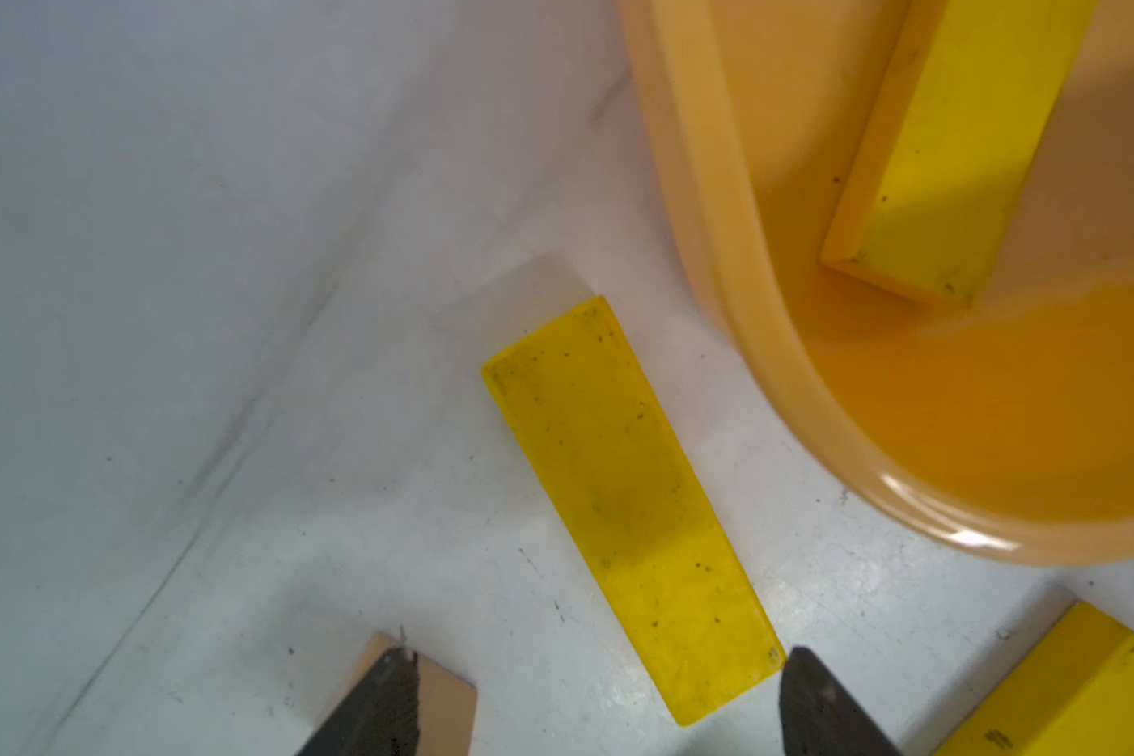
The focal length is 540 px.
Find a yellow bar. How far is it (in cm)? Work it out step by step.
Position in the image: (567, 380)
Edge pixels: (539, 330), (739, 693)
Size in the image = √((739 - 539)² + (693 - 330)²) = 414 px
Actual size ≈ 9.2 cm
Depth = focal length × actual size / size in the image = 540 × 9.2 / 414 = 12.0 cm
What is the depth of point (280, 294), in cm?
11.8
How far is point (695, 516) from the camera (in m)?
0.12
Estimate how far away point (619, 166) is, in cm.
12.1
